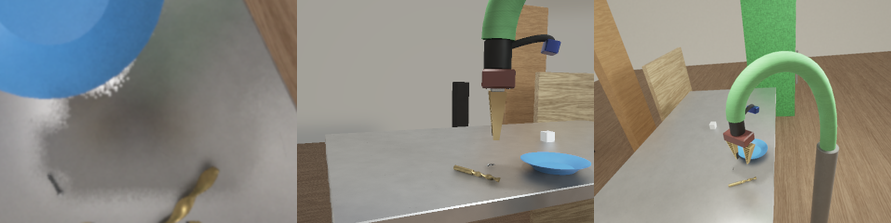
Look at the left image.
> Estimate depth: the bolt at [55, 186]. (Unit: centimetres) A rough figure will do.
25cm
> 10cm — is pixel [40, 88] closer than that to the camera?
No
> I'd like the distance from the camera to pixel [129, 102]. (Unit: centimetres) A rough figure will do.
24cm
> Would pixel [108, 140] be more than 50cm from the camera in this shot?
No
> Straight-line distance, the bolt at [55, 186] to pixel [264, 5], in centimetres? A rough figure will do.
92cm
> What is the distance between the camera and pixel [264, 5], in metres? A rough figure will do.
1.01m
